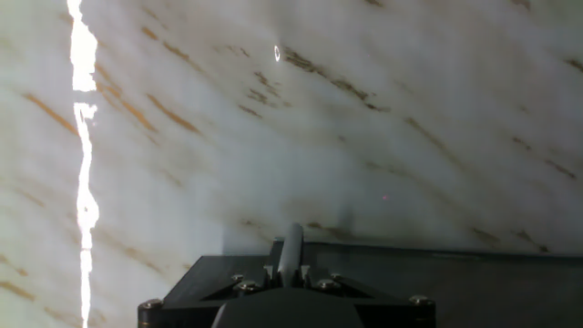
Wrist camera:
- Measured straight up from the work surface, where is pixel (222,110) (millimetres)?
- 0 millimeters
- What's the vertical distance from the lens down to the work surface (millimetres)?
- 456 millimeters
